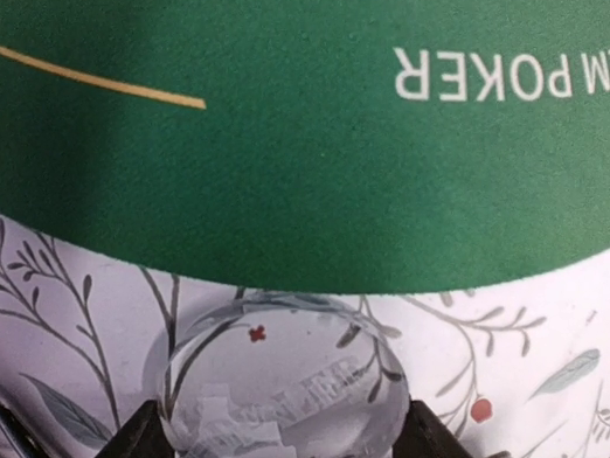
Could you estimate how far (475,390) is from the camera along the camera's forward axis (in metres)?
0.100

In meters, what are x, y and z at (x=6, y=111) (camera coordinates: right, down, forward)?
(-0.066, -0.026, 0.068)

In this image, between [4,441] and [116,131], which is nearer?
[116,131]

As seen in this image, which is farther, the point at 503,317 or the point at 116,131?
the point at 503,317

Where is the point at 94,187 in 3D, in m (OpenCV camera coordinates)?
(-0.044, -0.009, 0.075)

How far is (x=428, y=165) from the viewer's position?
8.0cm

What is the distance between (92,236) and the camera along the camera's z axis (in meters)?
0.078

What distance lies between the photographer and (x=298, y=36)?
0.071 m

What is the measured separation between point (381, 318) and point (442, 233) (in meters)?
0.024

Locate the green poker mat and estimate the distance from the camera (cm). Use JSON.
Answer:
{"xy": [262, 155], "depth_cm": 7.7}

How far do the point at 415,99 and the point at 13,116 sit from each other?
87 millimetres

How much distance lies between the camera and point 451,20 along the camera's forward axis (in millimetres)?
72

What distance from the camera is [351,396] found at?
84 mm

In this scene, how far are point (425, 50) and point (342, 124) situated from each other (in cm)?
2.4

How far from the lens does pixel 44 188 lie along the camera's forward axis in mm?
74

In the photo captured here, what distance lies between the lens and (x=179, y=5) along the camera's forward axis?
0.221 feet

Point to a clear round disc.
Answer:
[279, 394]

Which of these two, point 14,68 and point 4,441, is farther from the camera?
point 4,441

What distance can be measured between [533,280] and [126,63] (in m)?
0.109
